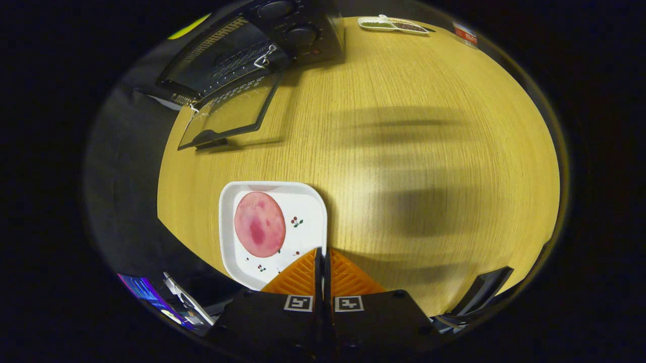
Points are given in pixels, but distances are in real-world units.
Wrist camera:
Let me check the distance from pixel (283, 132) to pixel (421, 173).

~14.8 centimeters

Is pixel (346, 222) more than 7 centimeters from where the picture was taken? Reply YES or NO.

YES

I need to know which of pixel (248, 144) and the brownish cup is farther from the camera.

I'd need a view that shows the brownish cup, and this one doesn't.

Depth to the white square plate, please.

~14.6 centimeters

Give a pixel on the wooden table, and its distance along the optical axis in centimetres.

(414, 151), 11.9 centimeters

